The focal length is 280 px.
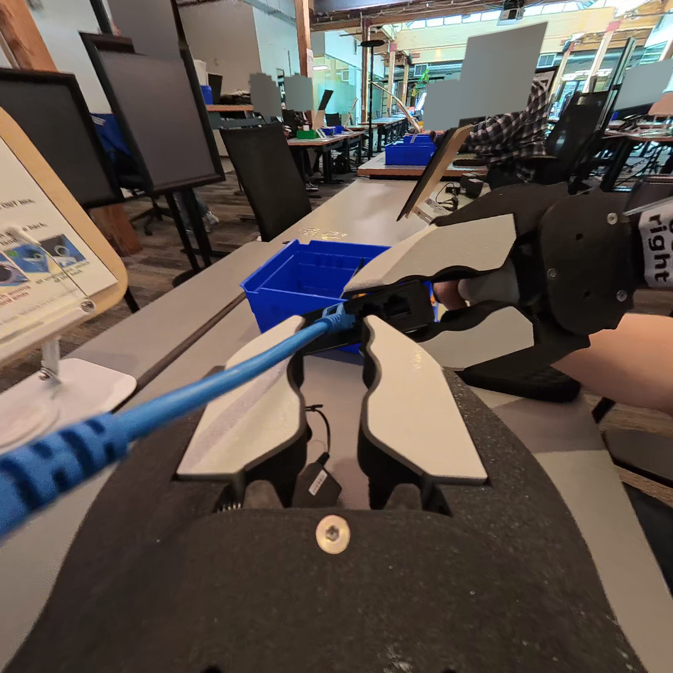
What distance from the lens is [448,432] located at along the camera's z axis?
7.3 cm

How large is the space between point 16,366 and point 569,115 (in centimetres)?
369.7

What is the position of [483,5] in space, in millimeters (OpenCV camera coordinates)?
(2374, -5358, 4570)

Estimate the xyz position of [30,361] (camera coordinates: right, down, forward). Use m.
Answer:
(-1.655, 0.137, 1.528)

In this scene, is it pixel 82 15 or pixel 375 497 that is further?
pixel 82 15

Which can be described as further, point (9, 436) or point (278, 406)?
point (9, 436)

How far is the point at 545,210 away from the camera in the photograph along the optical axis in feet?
0.480

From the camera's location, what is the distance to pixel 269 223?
1215 millimetres

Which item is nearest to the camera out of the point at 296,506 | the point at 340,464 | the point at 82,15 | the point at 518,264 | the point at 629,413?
the point at 518,264

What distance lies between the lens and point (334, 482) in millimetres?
266

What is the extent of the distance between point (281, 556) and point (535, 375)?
0.432 metres

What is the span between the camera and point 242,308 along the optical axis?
0.566 meters

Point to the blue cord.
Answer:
[255,360]

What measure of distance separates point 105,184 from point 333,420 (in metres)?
1.046

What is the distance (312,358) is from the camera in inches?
17.47

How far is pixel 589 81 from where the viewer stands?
14.343 ft

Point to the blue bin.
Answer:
[291, 287]

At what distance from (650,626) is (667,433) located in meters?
1.410

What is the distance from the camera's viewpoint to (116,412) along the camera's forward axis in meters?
0.369
